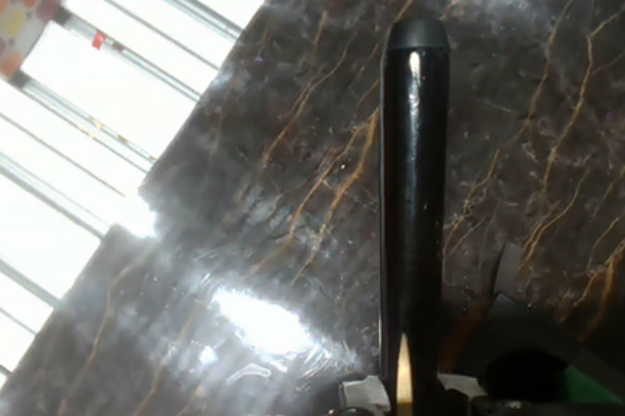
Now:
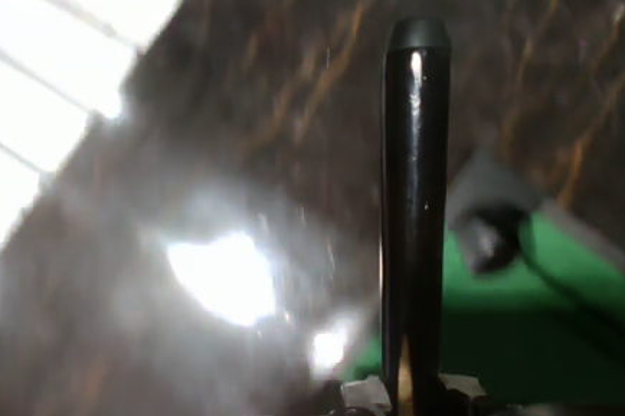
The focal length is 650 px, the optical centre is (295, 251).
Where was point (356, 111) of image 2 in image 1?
[373, 224]
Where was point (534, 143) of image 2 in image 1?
[563, 255]
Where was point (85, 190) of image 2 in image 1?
[96, 311]
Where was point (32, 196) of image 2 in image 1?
[43, 318]
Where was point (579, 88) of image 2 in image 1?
[609, 196]
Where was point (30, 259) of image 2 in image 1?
[41, 384]
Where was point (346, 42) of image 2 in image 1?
[361, 153]
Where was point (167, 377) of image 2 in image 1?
out of view
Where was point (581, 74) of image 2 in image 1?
[610, 181]
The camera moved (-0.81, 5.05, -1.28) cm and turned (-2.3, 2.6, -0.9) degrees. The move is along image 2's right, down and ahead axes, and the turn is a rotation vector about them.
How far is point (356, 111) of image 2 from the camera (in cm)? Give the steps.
Match in image 1: (373, 224)
Lens distortion: small
Corrected for the turn = (373, 224) rotated by (2.3, -2.6, 0.9) degrees = (344, 199)
Shift in y = 199 - 111 = 88 px
Pixels from centre = 199 - 251 = -52 px
Depth = (focal length × move down - pixels from centre × move ahead) / shift = (650 × 5.05 - (-52) × (-1.28)) / 88 = (3282.5 - 66.56) / 88 = 3215.94 / 88 = 36.5 cm
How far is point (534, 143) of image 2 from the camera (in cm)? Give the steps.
Match in image 1: (563, 255)
Lens distortion: small
Corrected for the turn = (563, 255) rotated by (2.3, -2.6, 0.9) degrees = (529, 233)
Shift in y = 233 - 143 = 90 px
Pixels from centre = 233 - 251 = -18 px
Depth = (focal length × move down - pixels from centre × move ahead) / shift = (650 × 5.05 - (-18) × (-1.28)) / 90 = (3282.5 - 23.04) / 90 = 3259.46 / 90 = 36.2 cm
